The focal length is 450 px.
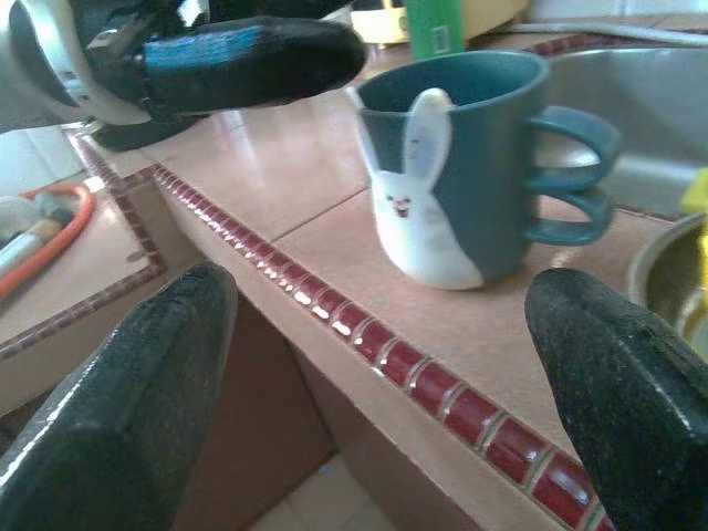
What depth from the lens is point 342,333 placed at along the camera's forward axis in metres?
0.221

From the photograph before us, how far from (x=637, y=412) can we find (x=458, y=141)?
4.52 inches

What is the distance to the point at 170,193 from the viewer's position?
43.9cm

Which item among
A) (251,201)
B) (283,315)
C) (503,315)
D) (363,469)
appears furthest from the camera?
(363,469)

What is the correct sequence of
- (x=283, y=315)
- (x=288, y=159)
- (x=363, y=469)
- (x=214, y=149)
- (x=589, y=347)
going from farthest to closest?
(x=363, y=469) > (x=214, y=149) > (x=288, y=159) > (x=283, y=315) > (x=589, y=347)

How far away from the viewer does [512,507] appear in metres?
0.152

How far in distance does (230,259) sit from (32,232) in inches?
16.63

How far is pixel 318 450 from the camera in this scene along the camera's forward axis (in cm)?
91.2

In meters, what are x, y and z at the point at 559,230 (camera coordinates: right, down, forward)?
(0.082, -0.012, 0.177)

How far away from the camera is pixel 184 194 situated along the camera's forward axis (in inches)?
16.44

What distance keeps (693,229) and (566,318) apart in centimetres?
13.7

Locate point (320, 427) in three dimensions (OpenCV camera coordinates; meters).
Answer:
(-0.070, 0.336, 0.888)

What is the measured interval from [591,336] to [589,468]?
0.075ft

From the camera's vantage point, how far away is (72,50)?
15.9cm

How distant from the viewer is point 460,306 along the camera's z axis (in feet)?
0.685

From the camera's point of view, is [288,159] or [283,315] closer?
[283,315]

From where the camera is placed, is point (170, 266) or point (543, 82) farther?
point (170, 266)

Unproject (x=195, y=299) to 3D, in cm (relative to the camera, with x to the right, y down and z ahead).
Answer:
(-2.8, 0.7, 7.8)

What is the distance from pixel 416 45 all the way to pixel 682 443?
1.701 feet

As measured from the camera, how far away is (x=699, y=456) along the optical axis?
0.053m

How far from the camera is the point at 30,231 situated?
0.596 m

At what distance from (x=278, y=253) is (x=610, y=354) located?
0.777ft

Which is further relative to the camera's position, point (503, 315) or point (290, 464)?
point (290, 464)
